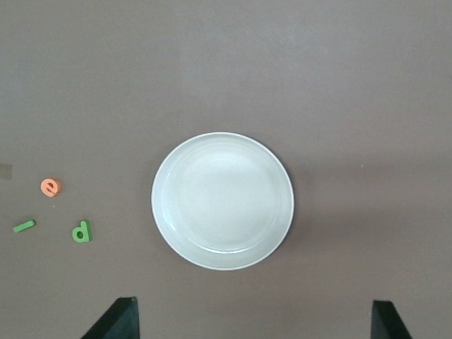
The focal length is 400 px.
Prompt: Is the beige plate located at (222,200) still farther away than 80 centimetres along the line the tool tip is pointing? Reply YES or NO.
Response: NO

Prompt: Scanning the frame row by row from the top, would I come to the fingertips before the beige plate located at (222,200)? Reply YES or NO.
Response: NO

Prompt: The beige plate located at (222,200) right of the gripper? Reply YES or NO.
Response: NO

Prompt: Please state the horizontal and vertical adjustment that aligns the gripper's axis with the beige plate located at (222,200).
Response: left 7.5 centimetres, down 3.9 centimetres

